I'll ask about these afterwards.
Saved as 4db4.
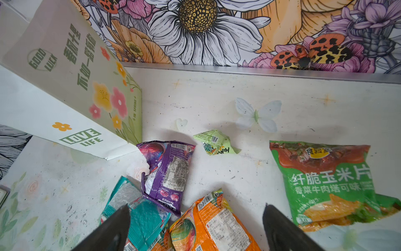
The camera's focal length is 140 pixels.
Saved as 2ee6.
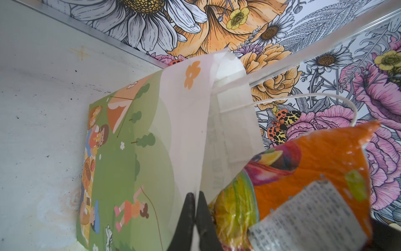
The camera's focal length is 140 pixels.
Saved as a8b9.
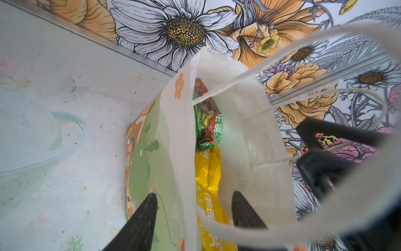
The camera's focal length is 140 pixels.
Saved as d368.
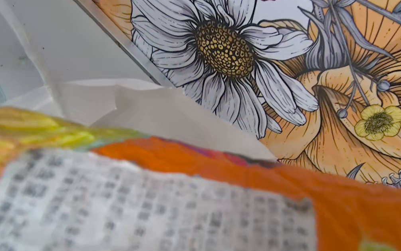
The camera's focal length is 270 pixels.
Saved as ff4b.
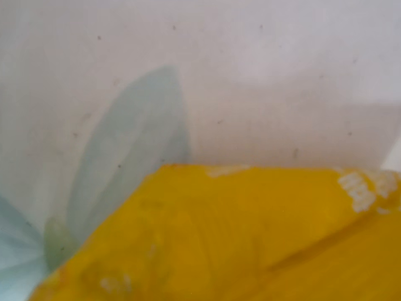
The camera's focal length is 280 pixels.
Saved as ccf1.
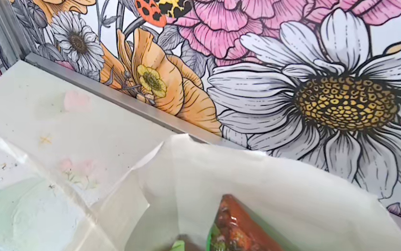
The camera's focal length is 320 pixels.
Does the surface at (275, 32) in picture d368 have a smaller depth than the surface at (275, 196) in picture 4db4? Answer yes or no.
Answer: no
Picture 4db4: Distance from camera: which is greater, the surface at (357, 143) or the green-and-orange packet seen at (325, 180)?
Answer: the surface at (357, 143)
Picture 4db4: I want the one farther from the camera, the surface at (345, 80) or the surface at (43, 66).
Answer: the surface at (345, 80)
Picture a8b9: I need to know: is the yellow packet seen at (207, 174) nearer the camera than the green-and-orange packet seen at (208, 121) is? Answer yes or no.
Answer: yes
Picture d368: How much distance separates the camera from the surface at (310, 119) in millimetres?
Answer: 436 mm
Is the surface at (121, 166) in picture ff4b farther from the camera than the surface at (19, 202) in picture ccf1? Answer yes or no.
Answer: no
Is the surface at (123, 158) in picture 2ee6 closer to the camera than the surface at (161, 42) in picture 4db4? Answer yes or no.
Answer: yes
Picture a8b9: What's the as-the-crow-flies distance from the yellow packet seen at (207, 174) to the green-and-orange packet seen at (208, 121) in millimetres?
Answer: 93 mm
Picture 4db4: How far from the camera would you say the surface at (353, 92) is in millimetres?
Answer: 293 mm
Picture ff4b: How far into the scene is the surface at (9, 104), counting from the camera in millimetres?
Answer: 82 mm
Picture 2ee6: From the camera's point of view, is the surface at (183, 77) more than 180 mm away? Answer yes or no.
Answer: no
